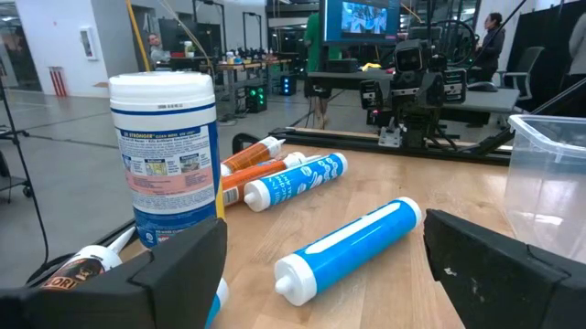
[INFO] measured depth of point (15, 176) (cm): 246.7
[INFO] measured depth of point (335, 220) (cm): 44.3
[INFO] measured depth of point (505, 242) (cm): 7.5
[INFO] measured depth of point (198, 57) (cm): 443.3
